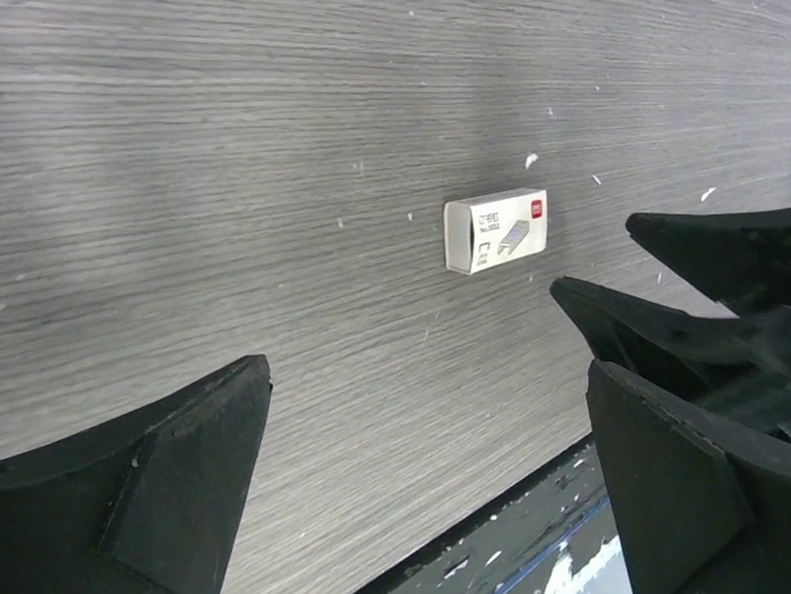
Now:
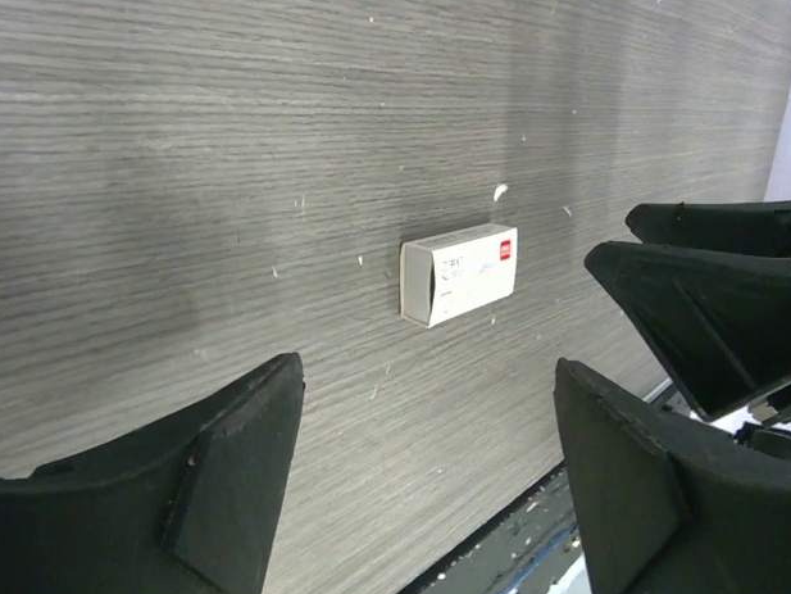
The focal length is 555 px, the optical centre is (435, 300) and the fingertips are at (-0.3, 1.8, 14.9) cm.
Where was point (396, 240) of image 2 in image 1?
[440, 200]
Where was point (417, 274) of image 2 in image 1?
[459, 230]
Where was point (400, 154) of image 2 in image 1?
[440, 126]
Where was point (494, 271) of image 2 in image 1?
[527, 227]
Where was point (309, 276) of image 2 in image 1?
[368, 228]
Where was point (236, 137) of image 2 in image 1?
[308, 111]
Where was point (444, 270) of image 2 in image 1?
[481, 223]
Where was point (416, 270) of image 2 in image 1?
[457, 226]
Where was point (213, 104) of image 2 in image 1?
[289, 85]
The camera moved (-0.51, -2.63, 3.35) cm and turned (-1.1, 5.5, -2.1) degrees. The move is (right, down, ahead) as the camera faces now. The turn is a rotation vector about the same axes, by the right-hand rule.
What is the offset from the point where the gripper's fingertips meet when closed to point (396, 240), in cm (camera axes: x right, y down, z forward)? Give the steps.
Match in image 1: (440, 200)
Lens distortion: small
Corrected for the turn = (440, 200) rotated by (1.1, -5.5, 2.1) degrees = (390, 188)
Parallax in y = 188 - 240 = -52 px
Pixels from centre = 188 - 300 = -112 px
Depth = (focal length * move down - pixels from centre * move ahead) / parallax = (555 * (-2.63) - (-112) * 3.35) / (-52) = (-1459.65 - (-375.2)) / (-52) = -1084.45 / (-52) = 20.9 cm
Right of the camera = (x - centre x) * depth / focal length = (396 - 435) * 20.9 / 555 = -1.5 cm
Down from the camera = (y - centre y) * depth / focal length = (240 - 300) * 20.9 / 555 = -2.3 cm
From the fingertips = (right, down, depth) - fingertips = (-1.5, -2.3, 20.9) - (-0.3, 1.8, 14.9) = (-1.2, -4.1, 6.0) cm
Would the fingertips close on that exact spot? no
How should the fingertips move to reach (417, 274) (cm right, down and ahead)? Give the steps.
Match in image 1: (459, 230)
Lens distortion: small
Corrected for the turn = (459, 230) rotated by (1.1, -5.5, 2.1) degrees = (408, 219)
Parallax in y = 219 - 274 = -55 px
Pixels from centre = 219 - 300 = -81 px
Depth = (focal length * move down - pixels from centre * move ahead) / parallax = (555 * (-2.63) - (-81) * 3.35) / (-55) = (-1459.65 - (-271.35)) / (-55) = -1188.3 / (-55) = 21.6 cm
Right of the camera = (x - centre x) * depth / focal length = (417 - 435) * 21.6 / 555 = -0.7 cm
Down from the camera = (y - centre y) * depth / focal length = (274 - 300) * 21.6 / 555 = -1.0 cm
From the fingertips = (right, down, depth) - fingertips = (-0.7, -1.0, 21.6) - (-0.3, 1.8, 14.9) = (-0.4, -2.8, 6.7) cm
Would the fingertips close on that exact spot? no
